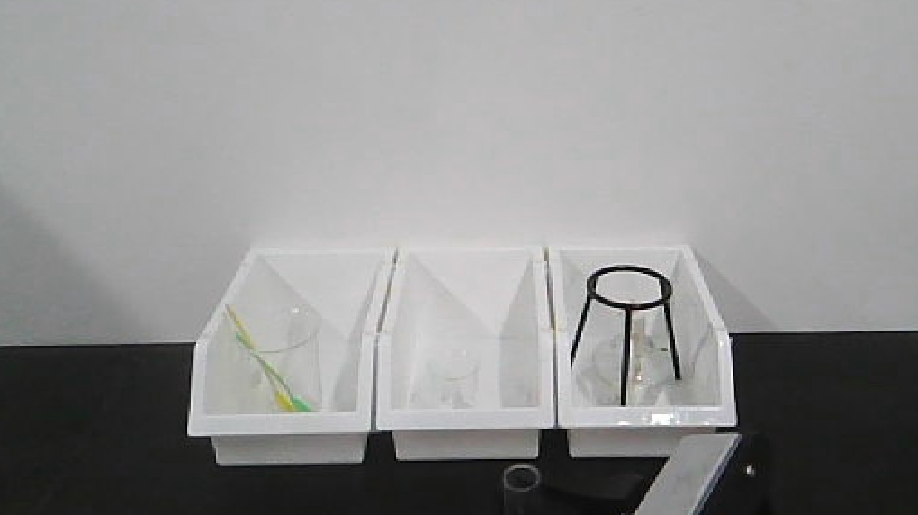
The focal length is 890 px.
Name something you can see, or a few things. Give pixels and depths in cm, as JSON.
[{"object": "small clear glass beaker", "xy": [458, 370], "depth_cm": 91.7}, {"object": "clear glassware under tripod", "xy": [596, 371], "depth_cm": 92.0}, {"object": "large clear glass beaker", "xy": [283, 341], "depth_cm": 95.7}, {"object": "yellow green stirring rod", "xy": [288, 398], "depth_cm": 86.2}, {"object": "black wire tripod stand", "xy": [630, 289], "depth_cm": 95.7}]
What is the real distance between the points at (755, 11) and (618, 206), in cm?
23.6
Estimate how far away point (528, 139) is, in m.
0.90
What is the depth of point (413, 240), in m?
0.95
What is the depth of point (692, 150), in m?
0.91
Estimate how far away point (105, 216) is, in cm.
93.1
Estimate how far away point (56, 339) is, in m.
0.98
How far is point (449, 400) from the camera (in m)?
0.88
